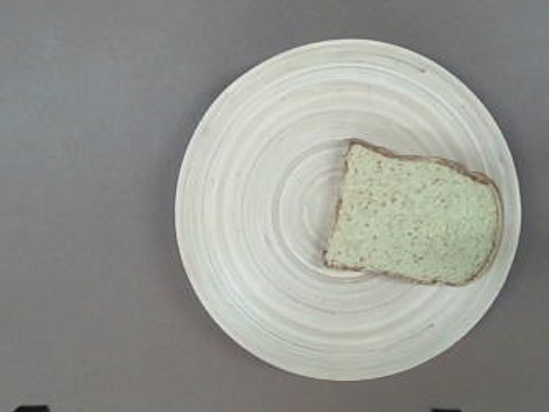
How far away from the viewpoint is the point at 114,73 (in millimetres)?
593

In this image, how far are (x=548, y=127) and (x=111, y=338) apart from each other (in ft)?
1.51

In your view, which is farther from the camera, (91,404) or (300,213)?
(91,404)

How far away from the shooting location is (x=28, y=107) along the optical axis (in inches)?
23.57

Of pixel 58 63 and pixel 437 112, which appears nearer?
pixel 437 112

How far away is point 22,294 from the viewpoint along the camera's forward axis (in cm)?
62.3

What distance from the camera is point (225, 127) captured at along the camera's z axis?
56.2 cm

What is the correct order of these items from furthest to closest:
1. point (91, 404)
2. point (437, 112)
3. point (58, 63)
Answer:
point (91, 404), point (58, 63), point (437, 112)

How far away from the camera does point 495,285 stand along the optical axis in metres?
0.57

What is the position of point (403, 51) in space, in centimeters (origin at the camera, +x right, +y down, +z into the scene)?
(10.9, -13.0, 53.7)

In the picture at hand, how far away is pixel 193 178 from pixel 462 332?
0.913 feet

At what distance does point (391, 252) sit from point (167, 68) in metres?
0.27

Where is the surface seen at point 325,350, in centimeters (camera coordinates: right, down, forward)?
(4.8, 13.4, 59.3)

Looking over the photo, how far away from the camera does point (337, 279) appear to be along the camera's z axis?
1.968 feet

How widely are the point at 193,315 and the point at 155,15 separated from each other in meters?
0.28

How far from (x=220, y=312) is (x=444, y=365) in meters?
0.23

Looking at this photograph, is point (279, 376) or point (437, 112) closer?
point (437, 112)

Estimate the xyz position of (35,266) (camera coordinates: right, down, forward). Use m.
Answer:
(-0.231, 0.058, 0.619)

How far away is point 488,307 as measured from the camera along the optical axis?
1.865 ft

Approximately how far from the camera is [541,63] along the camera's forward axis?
0.58 m

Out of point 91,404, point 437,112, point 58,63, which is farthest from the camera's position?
point 91,404

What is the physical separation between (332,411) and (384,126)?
284 mm

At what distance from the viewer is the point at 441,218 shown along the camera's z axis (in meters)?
0.56
